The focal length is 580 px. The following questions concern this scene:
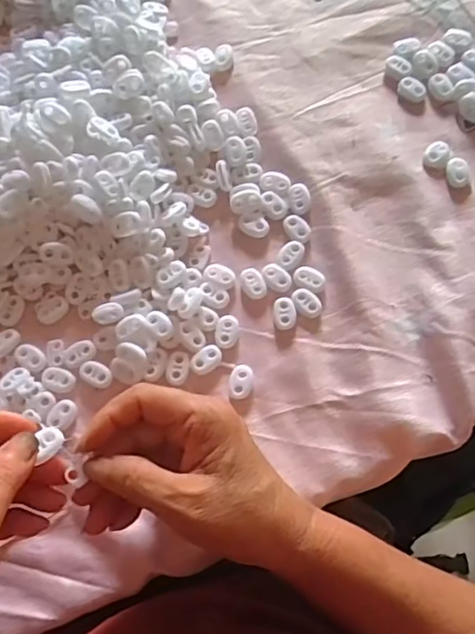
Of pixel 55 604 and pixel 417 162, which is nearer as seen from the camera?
pixel 55 604

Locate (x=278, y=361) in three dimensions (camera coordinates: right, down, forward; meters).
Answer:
(0.027, 0.029, 0.384)

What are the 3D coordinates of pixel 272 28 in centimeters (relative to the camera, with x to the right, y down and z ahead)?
(2.8, -22.6, 47.3)

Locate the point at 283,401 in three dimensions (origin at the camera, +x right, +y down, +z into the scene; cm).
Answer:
(3.0, 5.5, 37.5)

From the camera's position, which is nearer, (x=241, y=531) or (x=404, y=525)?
(x=241, y=531)

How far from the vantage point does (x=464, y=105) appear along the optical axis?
0.43 meters

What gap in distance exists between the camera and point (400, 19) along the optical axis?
0.47 metres

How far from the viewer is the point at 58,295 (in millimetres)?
404

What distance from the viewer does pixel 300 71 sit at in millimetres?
458

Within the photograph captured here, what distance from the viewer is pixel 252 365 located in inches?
15.13

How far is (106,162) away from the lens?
406mm

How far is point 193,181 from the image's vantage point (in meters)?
0.43

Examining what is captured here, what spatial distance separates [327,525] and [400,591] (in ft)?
0.17

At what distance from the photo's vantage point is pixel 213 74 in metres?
0.46

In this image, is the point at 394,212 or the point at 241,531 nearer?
the point at 241,531

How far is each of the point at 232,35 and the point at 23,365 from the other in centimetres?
30.0

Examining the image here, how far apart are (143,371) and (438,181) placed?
0.25 metres

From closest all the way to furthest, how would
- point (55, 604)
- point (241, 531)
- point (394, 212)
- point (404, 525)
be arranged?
point (241, 531) < point (55, 604) < point (394, 212) < point (404, 525)

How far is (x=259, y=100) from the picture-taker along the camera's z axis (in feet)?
1.47

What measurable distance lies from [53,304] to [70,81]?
0.524 ft

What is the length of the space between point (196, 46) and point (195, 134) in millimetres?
89

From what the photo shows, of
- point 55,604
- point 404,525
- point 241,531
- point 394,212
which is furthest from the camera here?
point 404,525

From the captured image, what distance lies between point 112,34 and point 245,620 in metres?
0.41
